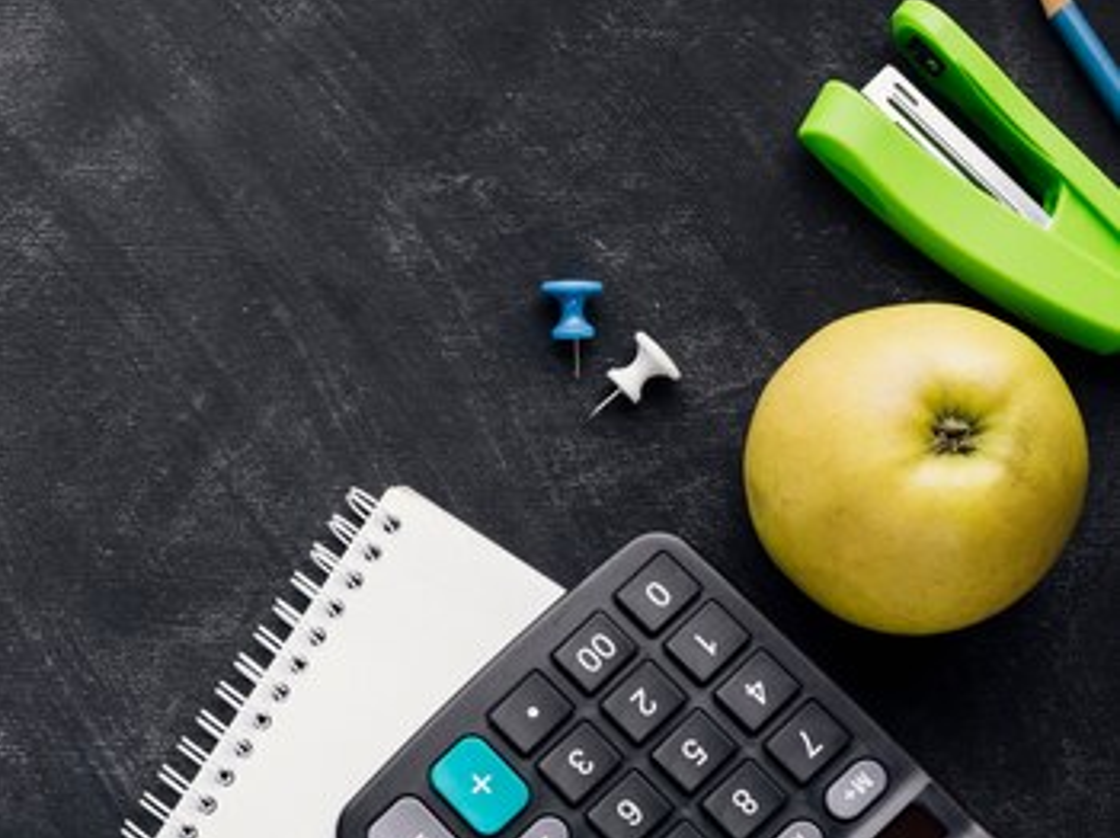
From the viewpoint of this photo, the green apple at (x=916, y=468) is 776 mm away.
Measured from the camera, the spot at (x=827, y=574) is 799 mm away.
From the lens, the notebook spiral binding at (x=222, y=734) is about 839 mm away.
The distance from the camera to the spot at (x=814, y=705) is 809 mm.
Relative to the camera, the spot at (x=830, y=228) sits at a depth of 841 mm.
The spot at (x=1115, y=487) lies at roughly 828 mm from the camera.
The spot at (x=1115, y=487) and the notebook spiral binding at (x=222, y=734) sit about 227 mm from each other.
